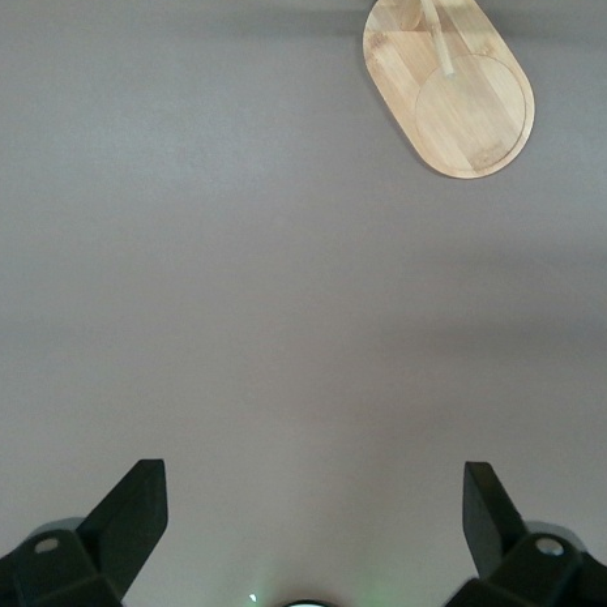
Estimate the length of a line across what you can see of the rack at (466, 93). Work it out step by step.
Physical size ~ 13.7 cm
Edge pixels: (392, 114), (503, 40)
Size in the image = sqrt((503 - 392)**2 + (114 - 40)**2) = 133 px
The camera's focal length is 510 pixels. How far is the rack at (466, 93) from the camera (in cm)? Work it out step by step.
Depth = focal length * physical size / size in the image = 510 * 13.7 / 133 = 52.5 cm
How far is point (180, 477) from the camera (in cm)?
65.0
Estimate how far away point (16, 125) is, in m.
0.56
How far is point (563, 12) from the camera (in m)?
0.53
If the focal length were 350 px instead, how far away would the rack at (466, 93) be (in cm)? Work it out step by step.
Depth = focal length * physical size / size in the image = 350 * 13.7 / 133 = 36.1 cm
